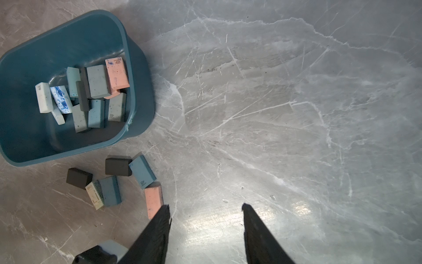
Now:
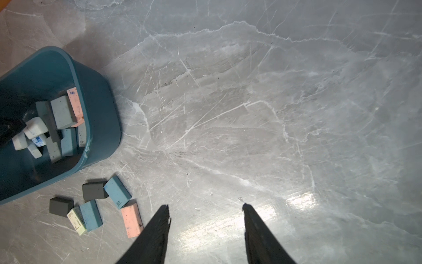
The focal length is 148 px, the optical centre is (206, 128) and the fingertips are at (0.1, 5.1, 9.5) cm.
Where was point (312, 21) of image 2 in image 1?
[374, 30]
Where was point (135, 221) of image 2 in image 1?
[158, 203]
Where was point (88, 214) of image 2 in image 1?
[108, 189]
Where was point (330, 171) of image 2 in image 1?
[370, 182]
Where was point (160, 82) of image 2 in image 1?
[203, 68]
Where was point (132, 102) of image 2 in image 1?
[170, 83]
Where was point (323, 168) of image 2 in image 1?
[363, 178]
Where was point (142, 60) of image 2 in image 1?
[186, 42]
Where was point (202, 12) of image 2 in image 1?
[258, 3]
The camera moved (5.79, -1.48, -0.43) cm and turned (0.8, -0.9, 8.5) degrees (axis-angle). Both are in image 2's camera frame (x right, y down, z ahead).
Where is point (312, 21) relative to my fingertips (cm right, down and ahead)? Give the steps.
Match in image 1: (374, 30)
Lens distortion: small
Without the rotation = (374, 30) rotated by (-0.8, 0.9, -8.5) degrees = (361, 7)
Shift in x = 361 − 312 = 49 px
Pixels from centre = 361 − 206 = 155 px
Depth = (focal length × move right − pixels from centre × move ahead) ÷ shift = (148 × 5.79 − 155 × (-0.43)) ÷ 49 = (856.92 − (-66.65)) ÷ 49 = 923.57 ÷ 49 = 18.8 cm
Right of the camera ≈ 13.5 cm
Down from the camera ≈ -12.7 cm
From the fingertips = (right, down, depth) − fingertips = (13.5, -12.7, 18.8) − (0.1, 5.1, 9.5) = (13.4, -17.8, 9.3) cm
Between the fingers? no
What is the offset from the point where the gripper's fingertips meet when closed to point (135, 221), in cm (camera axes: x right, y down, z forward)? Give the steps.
Match in image 1: (158, 203)
Lens distortion: small
Without the rotation = (158, 203) rotated by (-0.8, 0.9, -8.5) degrees = (172, 211)
Shift in x = 172 − 135 = 37 px
Pixels from centre = 172 − 206 = -34 px
Depth = (focal length × move right − pixels from centre × move ahead) ÷ shift = (148 × 5.79 − (-34) × (-0.43)) ÷ 37 = (856.92 − 14.62) ÷ 37 = 842.3 ÷ 37 = 22.8 cm
Right of the camera ≈ -10.9 cm
Down from the camera ≈ 13.3 cm
From the fingertips = (right, down, depth) − fingertips = (-10.9, 13.3, 22.8) − (0.1, 5.1, 9.5) = (-11.0, 8.2, 13.3) cm
Between the fingers? no
